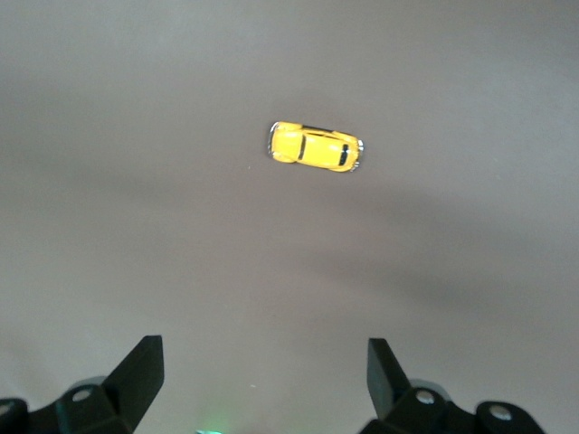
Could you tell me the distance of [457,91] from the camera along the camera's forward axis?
1.340 ft

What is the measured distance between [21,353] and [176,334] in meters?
0.27

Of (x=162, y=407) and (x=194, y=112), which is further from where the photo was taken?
(x=162, y=407)

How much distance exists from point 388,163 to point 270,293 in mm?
244

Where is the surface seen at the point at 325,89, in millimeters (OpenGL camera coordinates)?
(40, 154, -415)

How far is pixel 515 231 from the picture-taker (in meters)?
0.46

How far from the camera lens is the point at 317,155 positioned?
1.339 ft

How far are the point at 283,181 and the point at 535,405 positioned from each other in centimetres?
53.6

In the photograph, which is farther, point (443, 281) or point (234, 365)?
point (234, 365)

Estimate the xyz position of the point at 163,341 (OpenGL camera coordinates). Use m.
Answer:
(-0.201, -0.193, -0.545)

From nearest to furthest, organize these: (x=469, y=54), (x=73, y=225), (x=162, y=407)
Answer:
(x=469, y=54) → (x=73, y=225) → (x=162, y=407)

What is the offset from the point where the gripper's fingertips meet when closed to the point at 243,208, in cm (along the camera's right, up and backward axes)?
(-5.3, 7.3, -30.4)

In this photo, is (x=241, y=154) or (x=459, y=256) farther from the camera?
(x=459, y=256)

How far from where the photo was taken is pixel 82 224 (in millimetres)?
485

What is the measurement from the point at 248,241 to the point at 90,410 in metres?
0.39

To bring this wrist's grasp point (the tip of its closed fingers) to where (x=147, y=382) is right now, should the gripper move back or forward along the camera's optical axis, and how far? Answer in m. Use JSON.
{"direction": "back", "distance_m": 0.030}

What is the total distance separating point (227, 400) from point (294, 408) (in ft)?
0.37

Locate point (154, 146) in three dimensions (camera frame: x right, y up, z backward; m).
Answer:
(-0.176, 0.091, -0.445)

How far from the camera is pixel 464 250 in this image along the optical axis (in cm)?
47.3

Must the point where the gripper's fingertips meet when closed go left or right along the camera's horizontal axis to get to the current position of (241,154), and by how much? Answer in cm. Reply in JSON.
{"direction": "left", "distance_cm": 5.3}

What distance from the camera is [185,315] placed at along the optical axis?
20.76 inches

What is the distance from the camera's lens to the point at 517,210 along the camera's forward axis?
17.77 inches

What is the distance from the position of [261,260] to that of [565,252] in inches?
16.28

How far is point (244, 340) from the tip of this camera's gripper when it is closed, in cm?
40.0

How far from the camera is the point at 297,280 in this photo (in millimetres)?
500

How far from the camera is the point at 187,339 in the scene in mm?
542

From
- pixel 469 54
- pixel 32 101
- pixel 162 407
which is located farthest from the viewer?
pixel 162 407
